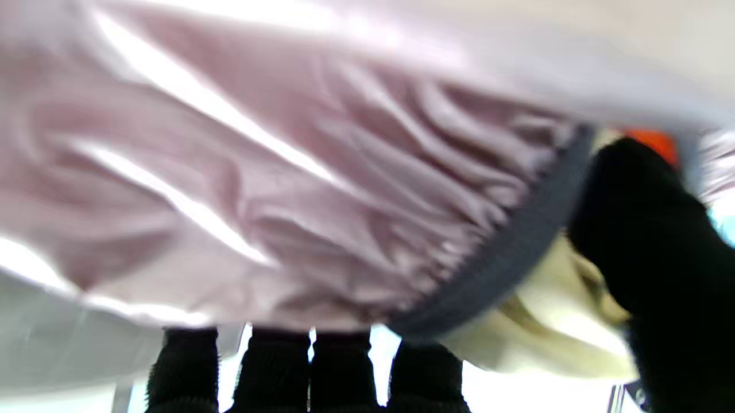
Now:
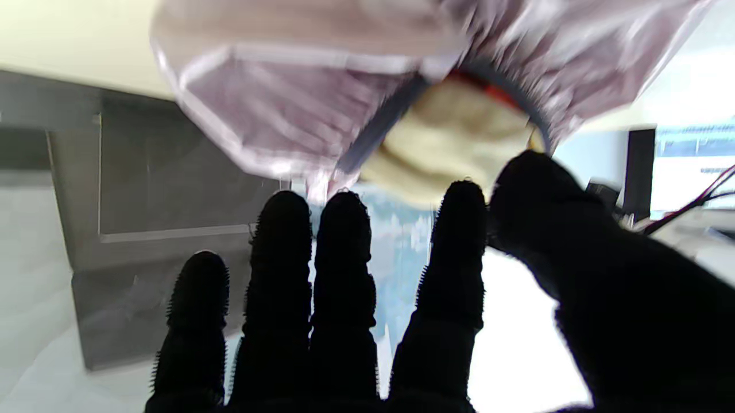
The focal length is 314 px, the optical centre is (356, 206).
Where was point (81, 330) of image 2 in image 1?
out of view
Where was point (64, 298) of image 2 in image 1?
out of view
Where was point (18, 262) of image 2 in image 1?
out of view
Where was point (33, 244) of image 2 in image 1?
out of view
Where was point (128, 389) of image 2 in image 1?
out of view
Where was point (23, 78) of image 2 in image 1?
out of view
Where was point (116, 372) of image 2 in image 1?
out of view
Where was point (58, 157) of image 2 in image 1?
out of view
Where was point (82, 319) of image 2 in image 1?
out of view
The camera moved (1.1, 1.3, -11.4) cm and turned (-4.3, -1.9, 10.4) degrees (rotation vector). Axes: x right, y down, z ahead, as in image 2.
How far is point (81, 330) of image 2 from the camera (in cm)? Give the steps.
Same point in image 1: out of view, so can't triangulate
Estimated depth ≈ 44.8 cm
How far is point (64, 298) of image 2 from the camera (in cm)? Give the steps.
Same point in image 1: out of view, so can't triangulate
Estimated depth ≈ 43.6 cm
